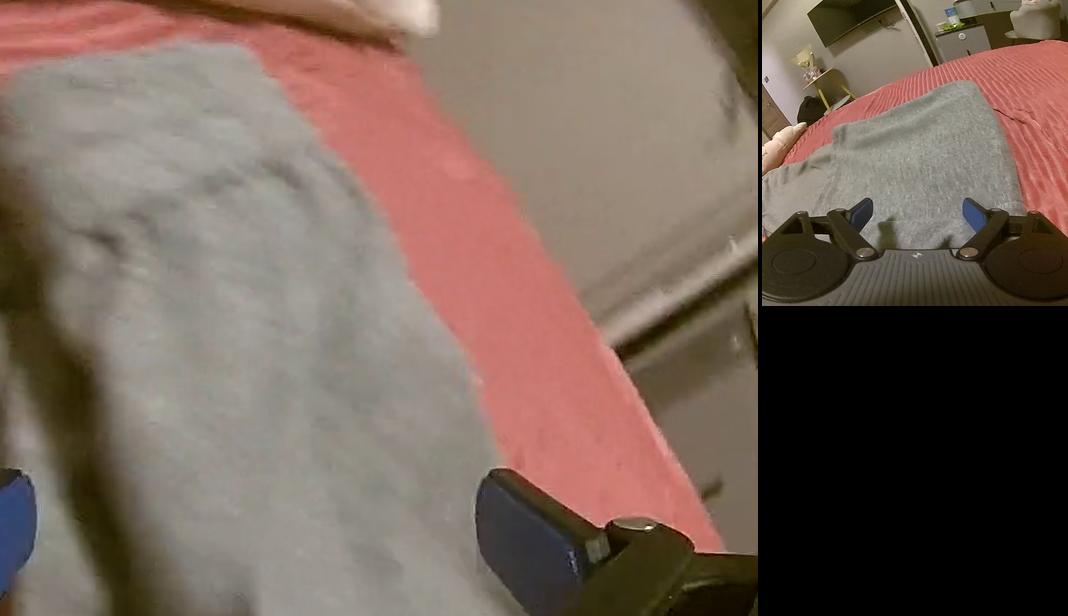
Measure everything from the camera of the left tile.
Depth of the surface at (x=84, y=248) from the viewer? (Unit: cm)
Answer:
approximately 19.1cm
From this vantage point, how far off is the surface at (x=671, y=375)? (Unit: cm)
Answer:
approximately 163.4cm
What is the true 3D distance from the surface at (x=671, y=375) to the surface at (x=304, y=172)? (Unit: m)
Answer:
approximately 1.508m
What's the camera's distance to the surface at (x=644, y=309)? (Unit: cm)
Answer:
approximately 171.4cm
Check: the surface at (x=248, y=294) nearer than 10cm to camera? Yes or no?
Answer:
no
